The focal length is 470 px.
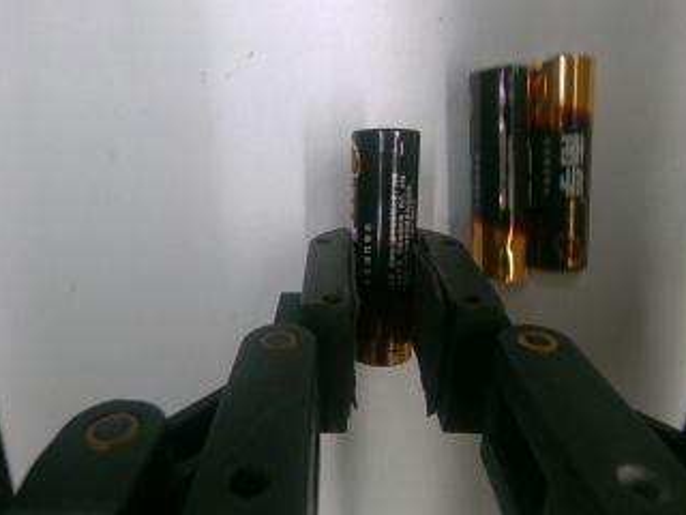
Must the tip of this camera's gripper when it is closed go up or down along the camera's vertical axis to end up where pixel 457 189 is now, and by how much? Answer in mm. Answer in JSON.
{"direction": "up", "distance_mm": 24}

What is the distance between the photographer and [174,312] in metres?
0.126

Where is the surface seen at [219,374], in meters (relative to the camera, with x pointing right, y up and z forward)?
(-0.034, -0.032, 0.129)

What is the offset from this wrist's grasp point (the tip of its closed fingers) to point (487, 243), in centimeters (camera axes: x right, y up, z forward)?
(2.6, 1.0, 0.0)

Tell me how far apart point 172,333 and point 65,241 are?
3.7 cm

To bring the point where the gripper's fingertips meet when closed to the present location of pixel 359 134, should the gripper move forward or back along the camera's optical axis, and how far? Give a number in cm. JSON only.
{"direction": "back", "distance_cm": 2.5}

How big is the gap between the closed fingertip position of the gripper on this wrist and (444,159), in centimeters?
3.6

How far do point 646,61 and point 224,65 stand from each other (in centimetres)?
10.4

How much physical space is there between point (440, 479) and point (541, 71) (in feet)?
0.372

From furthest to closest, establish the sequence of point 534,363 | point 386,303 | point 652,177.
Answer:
point 652,177, point 386,303, point 534,363

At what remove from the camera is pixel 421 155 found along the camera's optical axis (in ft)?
0.387

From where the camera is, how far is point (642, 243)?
123 millimetres

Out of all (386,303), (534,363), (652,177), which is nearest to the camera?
(534,363)

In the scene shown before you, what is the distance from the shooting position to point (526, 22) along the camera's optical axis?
0.368 feet

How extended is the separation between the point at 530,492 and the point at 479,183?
6.8cm

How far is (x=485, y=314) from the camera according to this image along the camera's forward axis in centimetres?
7.7

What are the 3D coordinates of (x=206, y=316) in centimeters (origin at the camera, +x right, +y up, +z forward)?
(-3.7, -1.6, 12.6)

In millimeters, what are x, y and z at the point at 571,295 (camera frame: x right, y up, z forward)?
(62, -10, 126)

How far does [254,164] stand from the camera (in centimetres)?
11.8

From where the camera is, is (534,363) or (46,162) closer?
(534,363)

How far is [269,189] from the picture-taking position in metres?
0.119

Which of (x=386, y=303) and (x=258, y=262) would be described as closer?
(x=386, y=303)

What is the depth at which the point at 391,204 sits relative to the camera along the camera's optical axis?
0.092 meters

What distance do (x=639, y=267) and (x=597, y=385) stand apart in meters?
0.077

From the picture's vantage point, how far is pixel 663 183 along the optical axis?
0.395 feet
